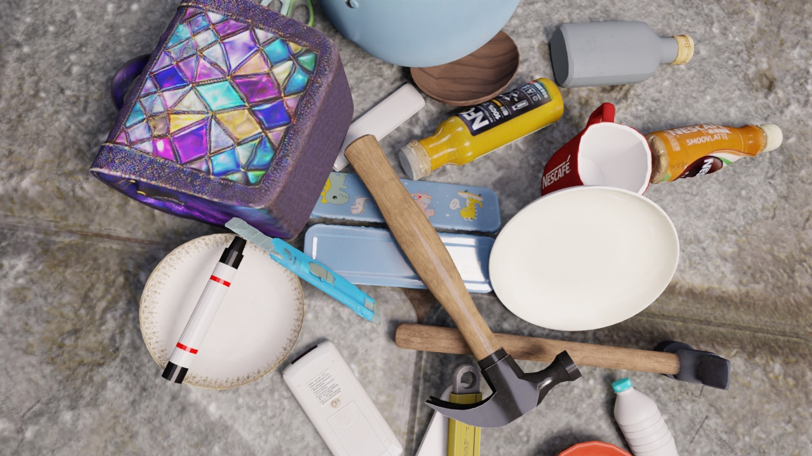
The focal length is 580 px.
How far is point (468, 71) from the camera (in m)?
0.631
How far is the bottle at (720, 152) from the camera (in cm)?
66.8
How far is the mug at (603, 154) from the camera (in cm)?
62.4
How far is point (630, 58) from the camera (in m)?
0.661
